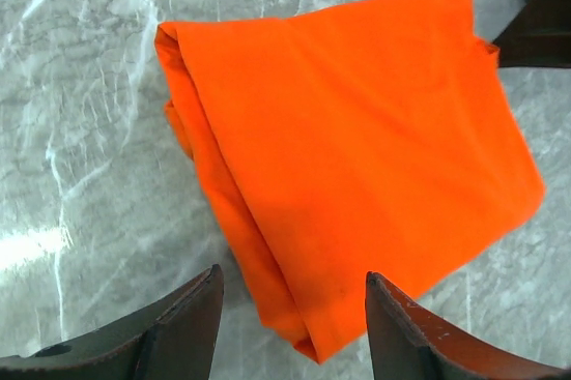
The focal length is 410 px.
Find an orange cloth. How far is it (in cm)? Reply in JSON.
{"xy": [350, 136], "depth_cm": 25.9}
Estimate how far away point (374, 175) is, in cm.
26.3
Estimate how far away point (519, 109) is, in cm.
38.0
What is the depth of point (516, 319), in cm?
35.6
